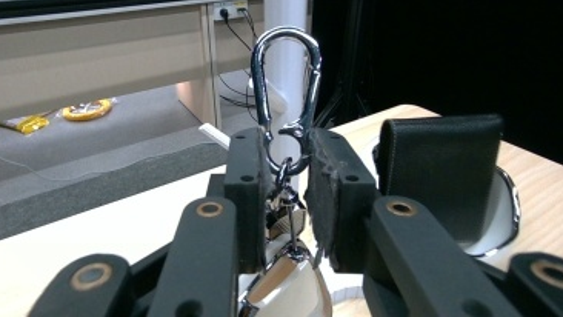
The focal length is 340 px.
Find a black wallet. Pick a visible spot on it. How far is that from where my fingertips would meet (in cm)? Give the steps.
Where the fingertips would meet: at (287, 154), depth ≈ 11.4 cm
Black wallet: at (436, 151), depth ≈ 25.8 cm
Forward = object depth - fingertip depth = 25.8 - 11.4 = 14.4 cm
Right of the fingertips ≈ 12.8 cm
Down from the fingertips ≈ 0.7 cm
Distance = √(forward² + right² + down²) = √(14.4² + 12.8² + 0.7²) = 19.3 cm
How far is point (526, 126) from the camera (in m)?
0.91
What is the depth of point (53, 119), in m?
1.84
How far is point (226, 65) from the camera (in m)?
1.49
